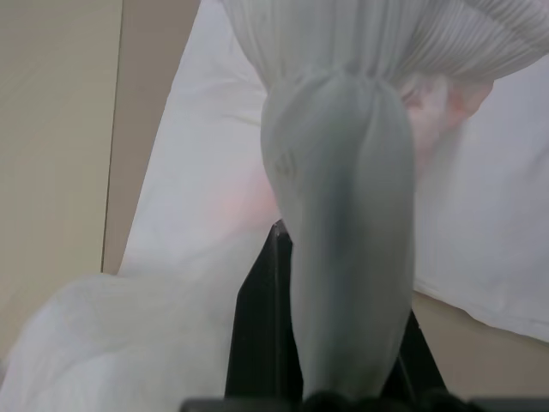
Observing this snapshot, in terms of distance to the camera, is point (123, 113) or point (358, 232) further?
point (123, 113)

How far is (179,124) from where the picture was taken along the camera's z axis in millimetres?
234

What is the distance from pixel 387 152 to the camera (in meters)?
0.08

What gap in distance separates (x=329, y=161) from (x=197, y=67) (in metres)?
0.20

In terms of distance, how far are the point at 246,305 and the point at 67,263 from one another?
22.6cm

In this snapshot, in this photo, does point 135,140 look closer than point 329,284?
No

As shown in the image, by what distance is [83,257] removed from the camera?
240 millimetres

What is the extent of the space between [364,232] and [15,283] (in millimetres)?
287

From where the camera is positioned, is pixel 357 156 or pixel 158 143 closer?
pixel 357 156

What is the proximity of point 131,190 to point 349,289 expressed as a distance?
8.09 inches

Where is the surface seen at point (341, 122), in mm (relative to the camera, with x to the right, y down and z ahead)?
(16, -20, 79)

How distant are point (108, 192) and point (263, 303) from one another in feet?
0.71

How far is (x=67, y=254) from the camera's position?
0.811ft

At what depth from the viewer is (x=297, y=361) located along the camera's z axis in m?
0.07

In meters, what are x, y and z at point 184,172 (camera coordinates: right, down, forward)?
(-0.059, -0.023, 0.226)

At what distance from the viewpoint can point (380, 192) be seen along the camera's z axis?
7.6 centimetres

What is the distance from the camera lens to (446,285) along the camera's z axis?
161 mm

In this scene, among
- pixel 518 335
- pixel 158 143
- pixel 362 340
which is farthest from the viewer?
pixel 158 143

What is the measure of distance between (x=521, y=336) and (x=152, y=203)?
0.21 m

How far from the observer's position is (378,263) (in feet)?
0.24

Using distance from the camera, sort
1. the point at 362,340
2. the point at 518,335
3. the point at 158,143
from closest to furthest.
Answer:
the point at 362,340 < the point at 518,335 < the point at 158,143

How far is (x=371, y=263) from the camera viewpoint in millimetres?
72

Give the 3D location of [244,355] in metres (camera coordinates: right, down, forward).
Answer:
(-0.005, 0.027, 0.062)
